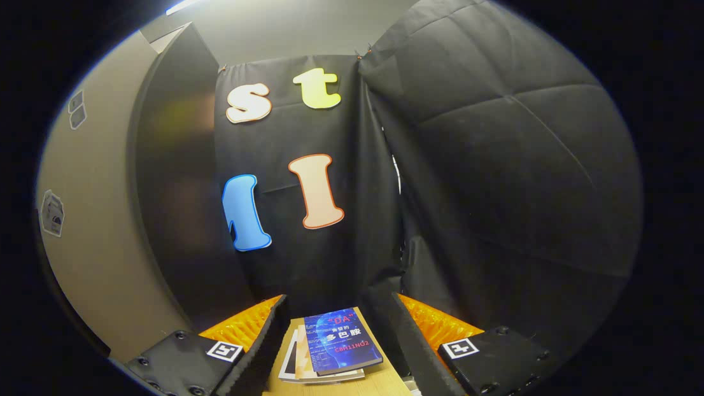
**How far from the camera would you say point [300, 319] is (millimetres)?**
650

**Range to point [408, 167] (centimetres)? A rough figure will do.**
65

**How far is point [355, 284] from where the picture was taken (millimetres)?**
786

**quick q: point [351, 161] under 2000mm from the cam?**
Yes.

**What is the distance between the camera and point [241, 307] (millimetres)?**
377

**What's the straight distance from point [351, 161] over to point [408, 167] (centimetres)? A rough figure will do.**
23

